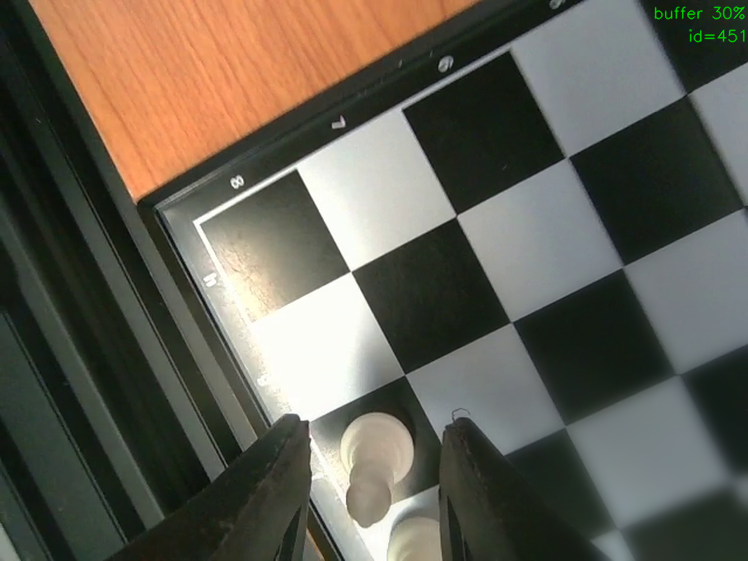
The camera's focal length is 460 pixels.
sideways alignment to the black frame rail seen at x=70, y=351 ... 11 cm left
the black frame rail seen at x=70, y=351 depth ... 15 cm
